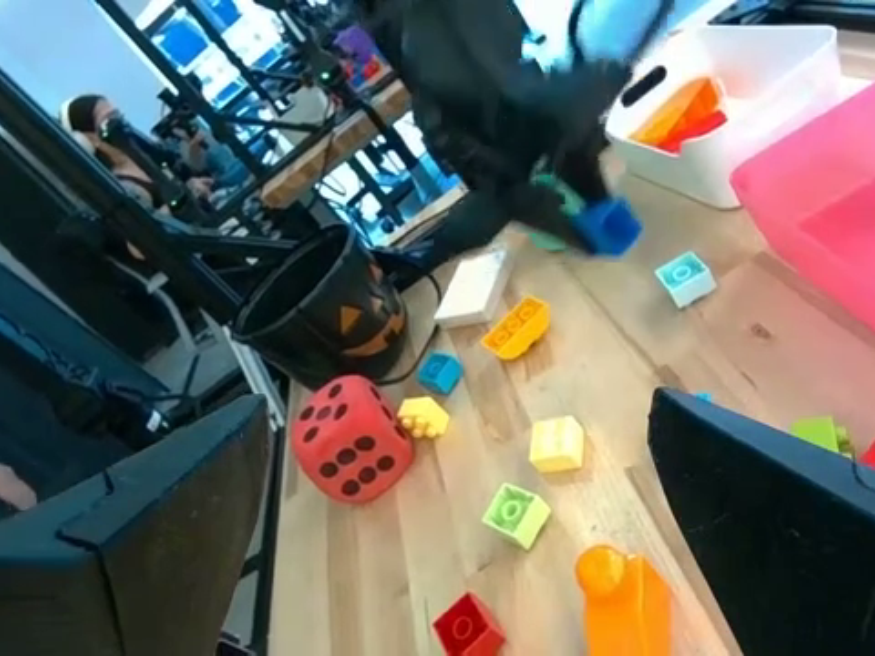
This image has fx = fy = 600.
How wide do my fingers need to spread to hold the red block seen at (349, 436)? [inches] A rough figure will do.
3 inches
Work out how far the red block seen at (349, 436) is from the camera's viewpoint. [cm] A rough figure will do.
49 centimeters
